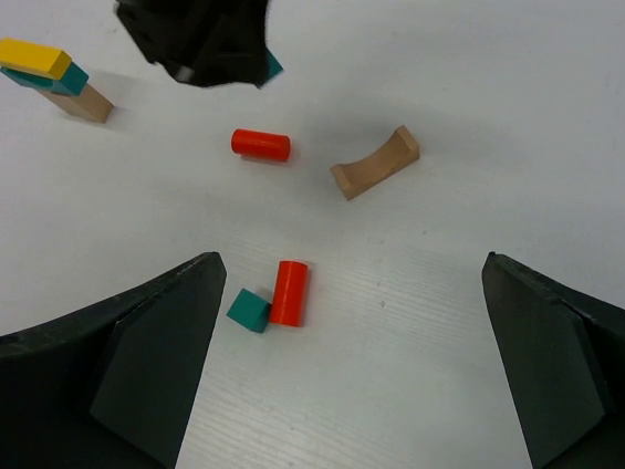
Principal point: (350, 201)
Find x, y, z, in inches, such that the red cylinder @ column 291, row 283 is at the fingertip point plus (x, y, z) along the camera axes x forward, y right, z down.
=> (7.6, -1.8, 1.7)
Please report the offset of the started wood block tower from the fingertips as a signed x, y, z triple in inches along the camera axes x forward, y right, z down.
=> (9.2, -10.8, -5.5)
